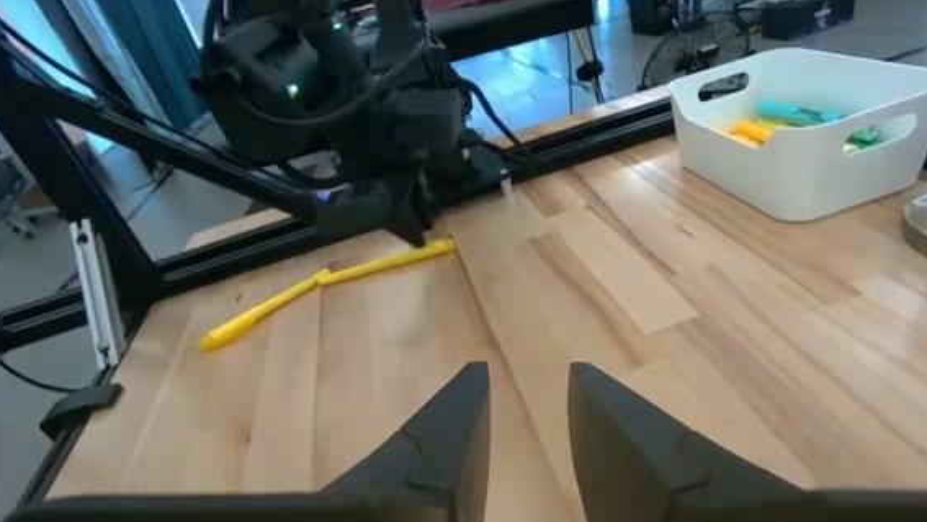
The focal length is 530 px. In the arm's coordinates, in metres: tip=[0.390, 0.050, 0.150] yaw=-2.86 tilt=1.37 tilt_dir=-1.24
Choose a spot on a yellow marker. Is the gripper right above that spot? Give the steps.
Yellow marker: pixel (231, 331)
Spot straight below the gripper: below the image
Error right in the image ≈ -0.278 m
Error up in the image ≈ 0.299 m
Image right, in the arm's axes = (cos(yaw), sin(yaw)) = (cos(-2.86), sin(-2.86)) = (-0.961, -0.278)
Image up, in the arm's axes = (-sin(yaw), cos(yaw)) = (0.278, -0.961)
Move = error right * image right + error up * image up = -0.278 * (-0.961, -0.278) + 0.299 * (0.278, -0.961) = (0.350, -0.210) m
Target = tip + move = (0.390, 0.050) + (0.350, -0.210) = (0.740, -0.160) m
Distance to move = sqrt(0.350^2 + (-0.210)^2) = 0.408 m
Lined up (within 0.02 m)? 0.408 >= 0.02, so no
